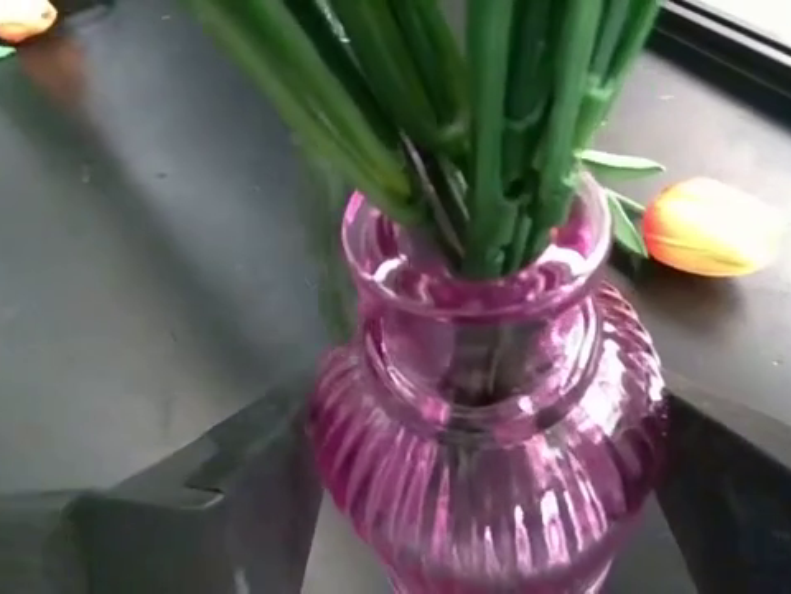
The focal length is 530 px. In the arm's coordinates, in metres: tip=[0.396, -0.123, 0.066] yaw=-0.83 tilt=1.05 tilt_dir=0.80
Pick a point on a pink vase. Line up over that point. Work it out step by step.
Pink vase: pixel (486, 429)
Where the gripper would land: (497, 386)
Gap right in the picture ≈ -0.002 m
Gap up in the picture ≈ -0.021 m
Picture right, in the arm's axes = (cos(yaw), sin(yaw)) = (cos(-0.83), sin(-0.83)) = (0.675, -0.738)
Picture up, in the arm's axes = (-sin(yaw), cos(yaw)) = (0.738, 0.675)
Move = gap right * picture right + gap up * picture up = -0.002 * (0.675, -0.738) + (-0.021) * (0.738, 0.675) = (-0.017, -0.013) m
New position = tip + move = (0.396, -0.123) + (-0.017, -0.013) = (0.379, -0.136) m
Distance to move = sqrt((-0.017)^2 + (-0.013)^2) = 0.021 m
Lined up before the move (within 0.02 m)? 0.021 >= 0.02, so no
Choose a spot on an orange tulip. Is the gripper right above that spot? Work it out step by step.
Orange tulip: pixel (709, 226)
Where the gripper would land: (497, 386)
Gap right in the picture ≈ 0.079 m
Gap up in the picture ≈ 0.085 m
Picture right, in the arm's axes = (cos(yaw), sin(yaw)) = (cos(-0.83), sin(-0.83)) = (0.675, -0.738)
Picture up, in the arm's axes = (-sin(yaw), cos(yaw)) = (0.738, 0.675)
Move = gap right * picture right + gap up * picture up = 0.079 * (0.675, -0.738) + 0.085 * (0.738, 0.675) = (0.116, -0.001) m
New position = tip + move = (0.396, -0.123) + (0.116, -0.001) = (0.512, -0.124) m
Distance to move = sqrt(0.116^2 + (-0.001)^2) = 0.116 m
Lined up (within 0.02 m)? 0.116 >= 0.02, so no
